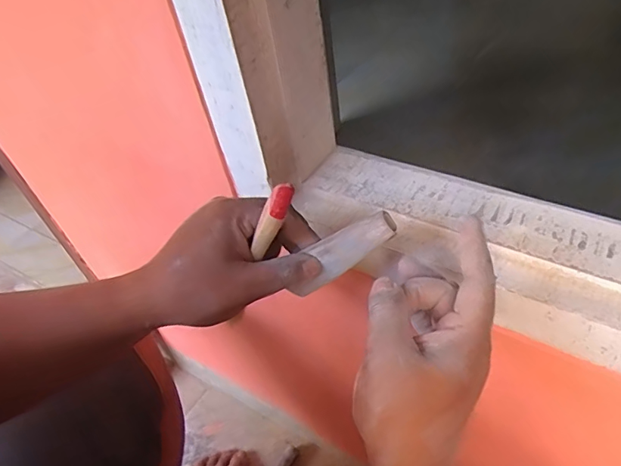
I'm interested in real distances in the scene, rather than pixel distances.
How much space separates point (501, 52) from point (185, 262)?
157.1cm

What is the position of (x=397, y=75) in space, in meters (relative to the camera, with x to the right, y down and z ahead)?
(0.350, -0.627, 1.918)

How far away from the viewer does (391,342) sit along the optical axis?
0.875ft

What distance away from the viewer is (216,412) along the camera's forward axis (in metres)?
0.94

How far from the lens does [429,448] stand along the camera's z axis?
0.25 m

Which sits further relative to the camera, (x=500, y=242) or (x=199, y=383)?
(x=199, y=383)

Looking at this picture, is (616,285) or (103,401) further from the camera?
(103,401)

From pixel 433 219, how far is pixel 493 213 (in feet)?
0.16

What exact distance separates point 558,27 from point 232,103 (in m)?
1.52

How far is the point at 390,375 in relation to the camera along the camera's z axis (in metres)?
0.26

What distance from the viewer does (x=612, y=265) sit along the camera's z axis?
0.33m

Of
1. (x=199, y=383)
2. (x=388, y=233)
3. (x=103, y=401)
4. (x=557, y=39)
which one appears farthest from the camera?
(x=557, y=39)

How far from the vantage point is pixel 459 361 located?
0.26 metres

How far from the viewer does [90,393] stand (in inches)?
19.05

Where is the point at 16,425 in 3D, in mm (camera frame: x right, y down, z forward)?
(-265, 174, 441)

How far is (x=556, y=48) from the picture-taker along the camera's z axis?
5.054 ft

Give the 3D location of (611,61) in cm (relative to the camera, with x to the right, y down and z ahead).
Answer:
(97.0, -55.0, 150.6)

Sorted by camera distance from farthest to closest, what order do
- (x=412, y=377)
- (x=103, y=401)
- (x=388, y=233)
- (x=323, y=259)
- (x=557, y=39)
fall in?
1. (x=557, y=39)
2. (x=103, y=401)
3. (x=323, y=259)
4. (x=388, y=233)
5. (x=412, y=377)

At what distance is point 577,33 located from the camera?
1.50 meters

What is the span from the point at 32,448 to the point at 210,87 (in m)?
0.36

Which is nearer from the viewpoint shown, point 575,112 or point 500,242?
point 500,242

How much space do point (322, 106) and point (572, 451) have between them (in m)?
0.40

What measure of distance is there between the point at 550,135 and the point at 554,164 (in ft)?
0.37
